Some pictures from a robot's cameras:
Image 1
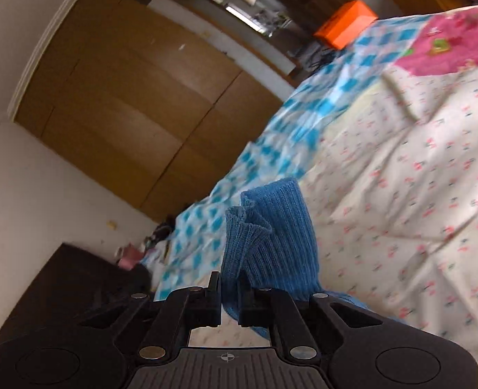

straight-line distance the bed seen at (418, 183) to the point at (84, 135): 2.55 m
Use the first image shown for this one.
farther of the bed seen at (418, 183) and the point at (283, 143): the point at (283, 143)
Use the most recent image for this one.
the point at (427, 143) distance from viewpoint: 0.28 m
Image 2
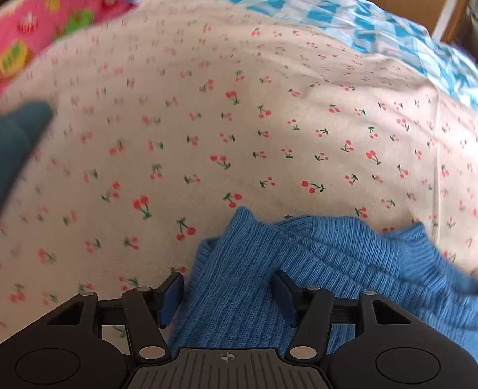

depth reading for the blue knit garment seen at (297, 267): 0.13 m
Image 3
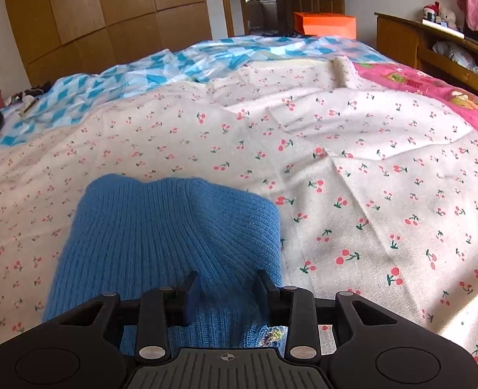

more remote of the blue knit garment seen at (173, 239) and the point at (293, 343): the blue knit garment seen at (173, 239)
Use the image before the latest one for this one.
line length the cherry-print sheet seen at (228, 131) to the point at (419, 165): 0.21 m
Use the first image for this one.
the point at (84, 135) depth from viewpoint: 2.10 m
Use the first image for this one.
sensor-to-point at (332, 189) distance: 0.46 m
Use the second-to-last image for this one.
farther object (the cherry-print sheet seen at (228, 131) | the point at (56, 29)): the point at (56, 29)
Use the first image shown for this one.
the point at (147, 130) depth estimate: 2.15 m
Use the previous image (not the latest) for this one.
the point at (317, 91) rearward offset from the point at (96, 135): 0.05 m
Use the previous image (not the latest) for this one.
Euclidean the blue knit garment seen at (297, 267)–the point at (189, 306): 0.06 m
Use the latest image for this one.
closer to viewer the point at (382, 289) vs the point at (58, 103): the point at (382, 289)
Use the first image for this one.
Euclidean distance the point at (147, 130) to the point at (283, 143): 1.71 m
